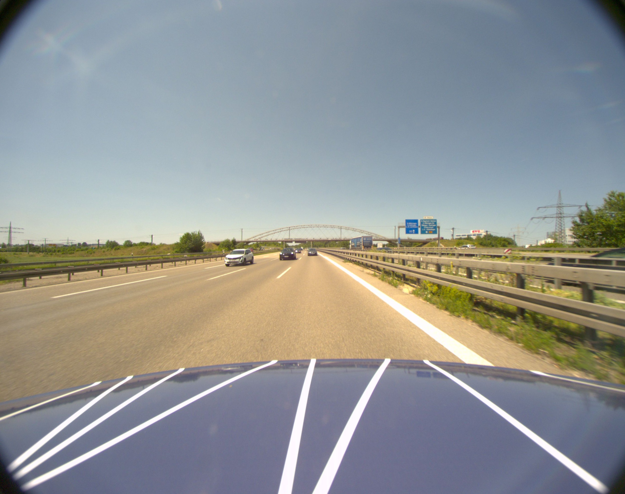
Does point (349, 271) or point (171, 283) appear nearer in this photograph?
point (171, 283)

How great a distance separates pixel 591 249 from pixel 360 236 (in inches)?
1396

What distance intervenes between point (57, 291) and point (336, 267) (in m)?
15.8

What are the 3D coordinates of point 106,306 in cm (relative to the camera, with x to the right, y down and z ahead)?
(-661, 182, 700)

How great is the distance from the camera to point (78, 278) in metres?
15.4

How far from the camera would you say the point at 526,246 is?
4074 centimetres

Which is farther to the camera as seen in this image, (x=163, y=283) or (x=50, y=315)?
(x=163, y=283)

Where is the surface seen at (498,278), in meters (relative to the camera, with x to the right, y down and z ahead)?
(3.56, 0.55, 4.23)

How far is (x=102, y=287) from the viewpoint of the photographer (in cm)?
1111

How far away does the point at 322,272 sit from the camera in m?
14.3

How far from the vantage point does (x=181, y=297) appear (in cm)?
799

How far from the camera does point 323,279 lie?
1153 cm

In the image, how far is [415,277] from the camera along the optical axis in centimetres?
746

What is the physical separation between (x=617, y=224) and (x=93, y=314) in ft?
158

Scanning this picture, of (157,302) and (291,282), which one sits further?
(291,282)

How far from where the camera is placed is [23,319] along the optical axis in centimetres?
589

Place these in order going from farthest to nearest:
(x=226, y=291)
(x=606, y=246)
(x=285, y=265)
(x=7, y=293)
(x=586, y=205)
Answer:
1. (x=586, y=205)
2. (x=606, y=246)
3. (x=285, y=265)
4. (x=7, y=293)
5. (x=226, y=291)

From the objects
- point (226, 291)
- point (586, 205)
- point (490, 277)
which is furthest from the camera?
point (586, 205)

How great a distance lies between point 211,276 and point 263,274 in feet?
10.5

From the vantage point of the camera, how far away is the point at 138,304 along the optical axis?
23.5ft

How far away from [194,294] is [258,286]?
2.49 m

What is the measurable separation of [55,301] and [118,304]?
128 inches

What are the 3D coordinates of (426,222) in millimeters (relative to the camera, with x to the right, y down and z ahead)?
(35437, -8271, 68705)
